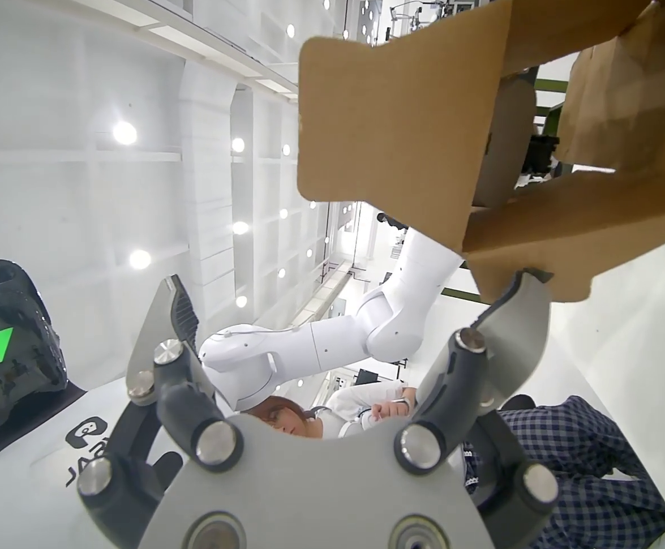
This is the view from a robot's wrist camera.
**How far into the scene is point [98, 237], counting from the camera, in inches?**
130.0 in.

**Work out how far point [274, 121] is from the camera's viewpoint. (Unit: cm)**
495.4 cm.

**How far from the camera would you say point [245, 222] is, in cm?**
490.6 cm.

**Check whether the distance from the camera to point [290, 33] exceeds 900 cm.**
No.

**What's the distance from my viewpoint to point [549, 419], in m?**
0.601 m.

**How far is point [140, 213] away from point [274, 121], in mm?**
2903 mm.

